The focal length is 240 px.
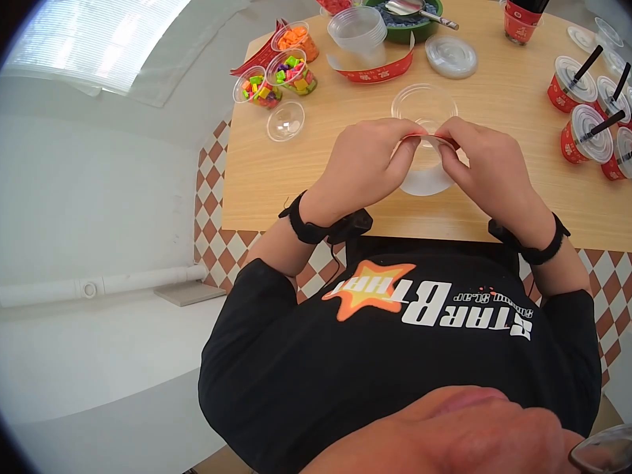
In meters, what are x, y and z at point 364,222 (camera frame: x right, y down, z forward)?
(0.058, -0.018, 0.289)

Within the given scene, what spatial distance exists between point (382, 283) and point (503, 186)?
16.1 cm

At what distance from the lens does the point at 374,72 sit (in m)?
0.355

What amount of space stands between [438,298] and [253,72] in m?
0.554

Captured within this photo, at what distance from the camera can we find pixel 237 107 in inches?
21.90

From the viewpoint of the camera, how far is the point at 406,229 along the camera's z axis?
1.296ft

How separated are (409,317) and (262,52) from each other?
637 millimetres

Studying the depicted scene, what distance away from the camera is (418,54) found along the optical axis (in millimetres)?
348

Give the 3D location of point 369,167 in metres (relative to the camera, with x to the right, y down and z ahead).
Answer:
(0.048, -0.063, 0.210)

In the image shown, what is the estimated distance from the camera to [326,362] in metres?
0.195

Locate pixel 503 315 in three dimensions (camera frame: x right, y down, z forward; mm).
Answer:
(181, 76, 175)

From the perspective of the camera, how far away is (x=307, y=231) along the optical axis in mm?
274

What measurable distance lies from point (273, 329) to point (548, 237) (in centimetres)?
31.2

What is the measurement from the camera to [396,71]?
35.4 cm

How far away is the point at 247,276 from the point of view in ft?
1.098

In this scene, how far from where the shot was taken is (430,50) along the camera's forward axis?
31.7 centimetres
